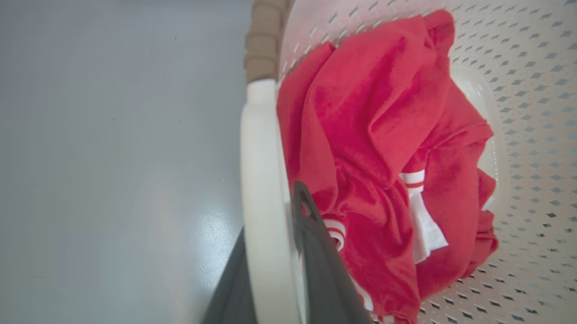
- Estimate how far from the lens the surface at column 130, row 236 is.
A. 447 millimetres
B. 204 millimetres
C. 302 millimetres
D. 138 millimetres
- B
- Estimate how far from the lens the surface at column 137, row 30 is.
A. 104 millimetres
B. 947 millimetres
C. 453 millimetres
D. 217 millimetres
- D
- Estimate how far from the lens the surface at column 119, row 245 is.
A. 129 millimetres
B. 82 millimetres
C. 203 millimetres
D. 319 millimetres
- C
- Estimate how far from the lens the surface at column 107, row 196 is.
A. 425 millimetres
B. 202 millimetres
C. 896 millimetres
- B
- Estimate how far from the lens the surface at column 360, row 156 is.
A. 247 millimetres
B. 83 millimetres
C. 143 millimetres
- C
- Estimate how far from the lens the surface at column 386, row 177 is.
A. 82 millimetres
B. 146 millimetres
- B
